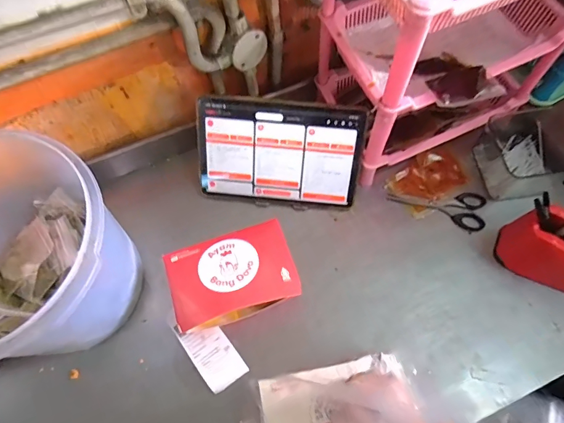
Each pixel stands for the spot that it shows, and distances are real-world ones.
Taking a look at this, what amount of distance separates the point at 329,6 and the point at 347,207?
29.9 centimetres

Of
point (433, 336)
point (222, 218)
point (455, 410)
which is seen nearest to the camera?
point (455, 410)

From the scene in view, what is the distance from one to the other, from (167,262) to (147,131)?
0.859 ft

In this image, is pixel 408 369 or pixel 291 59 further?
pixel 291 59

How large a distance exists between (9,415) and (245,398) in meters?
0.33

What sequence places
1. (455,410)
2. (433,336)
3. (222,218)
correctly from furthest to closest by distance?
(222,218) > (433,336) > (455,410)

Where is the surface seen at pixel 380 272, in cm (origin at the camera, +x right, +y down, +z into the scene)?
(15.5, 9.6, 62.2)

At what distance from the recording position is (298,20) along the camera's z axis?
0.64 metres

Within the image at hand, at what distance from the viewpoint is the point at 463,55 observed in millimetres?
613

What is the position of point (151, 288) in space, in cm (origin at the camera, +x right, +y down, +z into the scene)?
(-20.6, 12.1, 62.4)

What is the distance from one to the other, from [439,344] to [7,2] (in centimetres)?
68.6

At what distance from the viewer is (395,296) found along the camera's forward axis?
1.990 feet

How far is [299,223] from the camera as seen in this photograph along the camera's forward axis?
64.9 centimetres

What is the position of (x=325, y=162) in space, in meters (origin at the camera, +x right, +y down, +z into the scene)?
(0.069, -0.076, 0.621)

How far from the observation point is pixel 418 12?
360 mm

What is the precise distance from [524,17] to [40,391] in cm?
88.0

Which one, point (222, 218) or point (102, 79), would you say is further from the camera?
point (222, 218)

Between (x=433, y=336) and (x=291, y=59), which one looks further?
(x=291, y=59)

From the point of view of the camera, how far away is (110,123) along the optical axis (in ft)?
2.09

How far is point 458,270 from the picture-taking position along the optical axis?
613 millimetres

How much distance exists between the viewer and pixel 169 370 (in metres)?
0.56

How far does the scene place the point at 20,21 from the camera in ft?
1.50

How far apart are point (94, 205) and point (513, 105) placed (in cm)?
63.9
